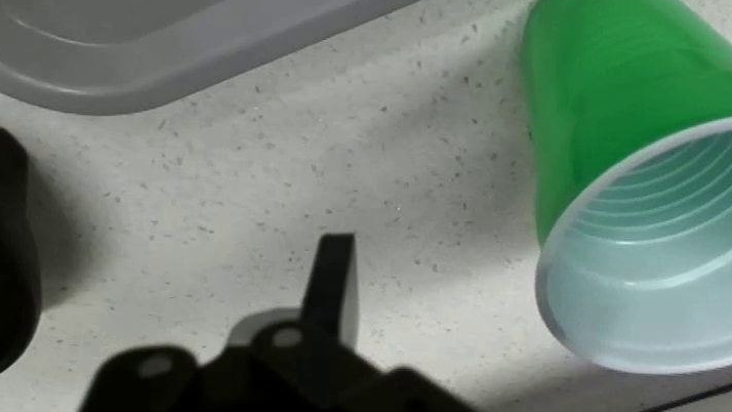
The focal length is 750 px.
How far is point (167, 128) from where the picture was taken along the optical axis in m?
0.299

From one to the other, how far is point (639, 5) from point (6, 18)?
21.0 cm

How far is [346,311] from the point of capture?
0.130 meters

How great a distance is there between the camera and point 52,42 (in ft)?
0.879

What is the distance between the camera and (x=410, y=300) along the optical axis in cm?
37.0

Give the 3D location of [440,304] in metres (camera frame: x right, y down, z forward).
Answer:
(0.037, 0.049, 0.373)

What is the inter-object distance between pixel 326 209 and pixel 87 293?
123mm

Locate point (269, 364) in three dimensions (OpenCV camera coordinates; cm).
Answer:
(-1.3, 2.2, 10.8)

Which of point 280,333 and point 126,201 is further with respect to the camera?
point 126,201

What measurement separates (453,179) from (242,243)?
0.327 ft

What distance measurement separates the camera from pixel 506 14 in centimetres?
26.8

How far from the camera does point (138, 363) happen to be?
0.362 ft

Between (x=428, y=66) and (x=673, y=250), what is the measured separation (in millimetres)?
112

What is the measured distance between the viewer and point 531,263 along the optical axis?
1.163 ft

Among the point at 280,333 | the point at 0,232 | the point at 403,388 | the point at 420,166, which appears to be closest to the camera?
the point at 403,388

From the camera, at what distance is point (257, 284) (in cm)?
36.0

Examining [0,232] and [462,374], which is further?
[462,374]

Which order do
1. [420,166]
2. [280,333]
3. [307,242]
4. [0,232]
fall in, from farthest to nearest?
[307,242] → [420,166] → [0,232] → [280,333]

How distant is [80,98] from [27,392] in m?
0.210

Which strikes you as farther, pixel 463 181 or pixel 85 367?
pixel 85 367

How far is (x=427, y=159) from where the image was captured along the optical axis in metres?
0.312

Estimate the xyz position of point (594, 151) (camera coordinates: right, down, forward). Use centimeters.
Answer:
(5.5, -1.3, 17.8)
